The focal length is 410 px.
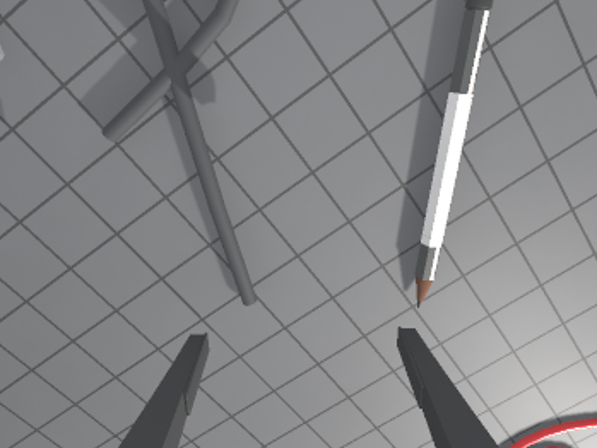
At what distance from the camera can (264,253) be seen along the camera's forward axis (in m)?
0.169

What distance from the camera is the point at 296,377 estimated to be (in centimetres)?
19.5

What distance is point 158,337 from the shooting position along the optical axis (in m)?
0.183

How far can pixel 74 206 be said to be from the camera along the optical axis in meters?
0.157

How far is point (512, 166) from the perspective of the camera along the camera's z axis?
0.519 feet

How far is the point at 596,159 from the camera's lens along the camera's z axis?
0.158 m

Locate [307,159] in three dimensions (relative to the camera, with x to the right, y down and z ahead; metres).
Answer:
(0.003, -0.024, 0.154)

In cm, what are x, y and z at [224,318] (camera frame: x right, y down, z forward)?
(-3.2, 4.1, 18.0)

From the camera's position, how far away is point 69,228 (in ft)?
0.528

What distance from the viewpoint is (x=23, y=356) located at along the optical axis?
0.184 metres
